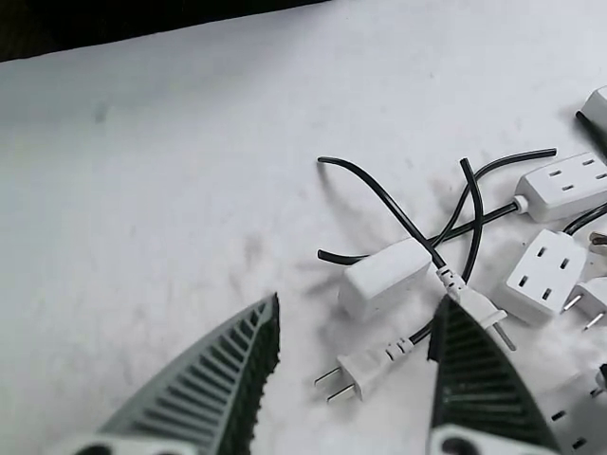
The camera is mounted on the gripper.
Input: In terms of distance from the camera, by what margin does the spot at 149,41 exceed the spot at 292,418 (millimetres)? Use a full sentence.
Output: In this image, the spot at 149,41 is behind the spot at 292,418 by roughly 143 millimetres.
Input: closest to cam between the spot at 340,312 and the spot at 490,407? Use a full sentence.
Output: Between the spot at 340,312 and the spot at 490,407, the lens is nearest to the spot at 490,407.
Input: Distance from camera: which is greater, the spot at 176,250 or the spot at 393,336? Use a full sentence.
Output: Of the spot at 176,250 and the spot at 393,336, the more distant from the viewpoint is the spot at 176,250.
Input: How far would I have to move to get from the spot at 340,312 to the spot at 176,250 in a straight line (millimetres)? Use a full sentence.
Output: The distance from the spot at 340,312 to the spot at 176,250 is 99 millimetres.
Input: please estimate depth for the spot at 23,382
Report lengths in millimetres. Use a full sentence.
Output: Along the camera's viewing axis, the spot at 23,382 is 215 millimetres out.
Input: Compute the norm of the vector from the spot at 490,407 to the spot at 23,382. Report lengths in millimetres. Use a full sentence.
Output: The distance of the spot at 490,407 from the spot at 23,382 is about 221 millimetres.
